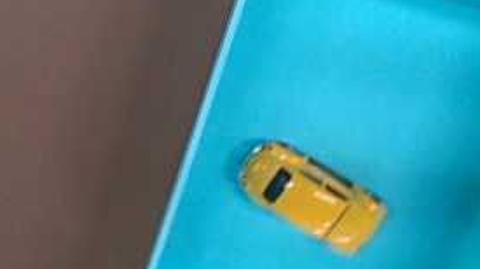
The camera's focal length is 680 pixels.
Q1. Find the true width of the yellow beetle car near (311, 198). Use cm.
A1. 4.5 cm

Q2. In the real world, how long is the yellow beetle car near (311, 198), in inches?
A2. 4.0 in

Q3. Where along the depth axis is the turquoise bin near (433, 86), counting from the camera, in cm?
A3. 47.6 cm

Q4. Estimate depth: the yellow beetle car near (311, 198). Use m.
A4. 0.467 m

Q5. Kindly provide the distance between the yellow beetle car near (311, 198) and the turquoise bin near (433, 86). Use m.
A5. 0.118 m

